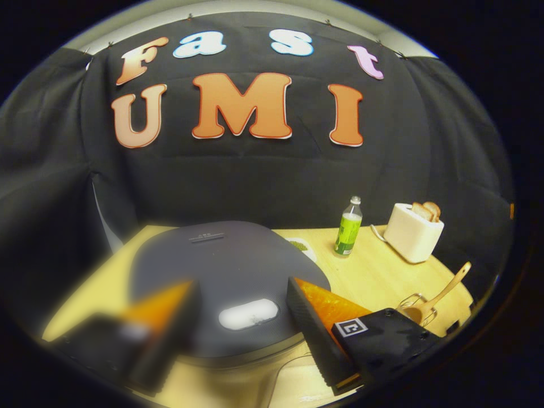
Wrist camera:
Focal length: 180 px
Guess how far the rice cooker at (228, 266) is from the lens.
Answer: 189 millimeters
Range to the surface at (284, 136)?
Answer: 639 millimeters
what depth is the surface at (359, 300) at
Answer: 354 millimeters
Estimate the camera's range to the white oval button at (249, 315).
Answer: 124 millimeters
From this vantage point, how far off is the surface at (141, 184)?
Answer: 675 millimeters
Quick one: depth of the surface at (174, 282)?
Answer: 150 millimeters
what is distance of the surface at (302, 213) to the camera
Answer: 771 millimeters
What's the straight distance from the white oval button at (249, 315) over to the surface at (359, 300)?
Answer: 369 millimeters
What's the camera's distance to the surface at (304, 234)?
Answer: 715 millimeters
